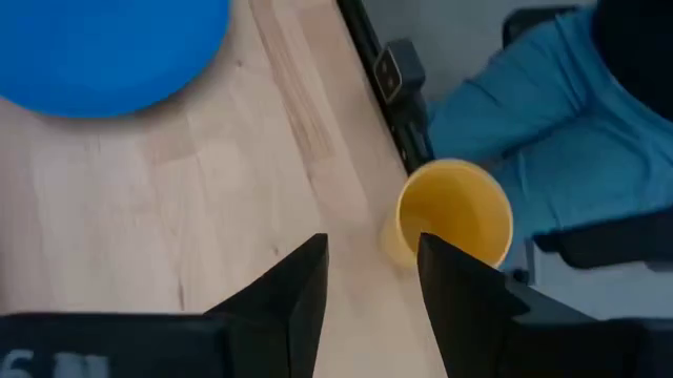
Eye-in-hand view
Query: In the camera image, with column numbers increasing leftward, does the black frame rail near (394, 95) have a smaller or larger column number than the gripper? Answer in JSON.
Result: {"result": "smaller"}
Query: To remove the cup near (453, 214) from the shot by discarding one half, right or left, which half goes? Answer in JSON.
Result: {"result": "right"}
Query: If you covered the half of the photo that does show the cup near (453, 214), which half would stay visible, right or left? Answer in JSON.
Result: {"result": "left"}
Query: Cutting away the image from the top down, is the cup near (453, 214) gone before the black frame rail near (394, 95)? Answer in JSON.
Result: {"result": "no"}
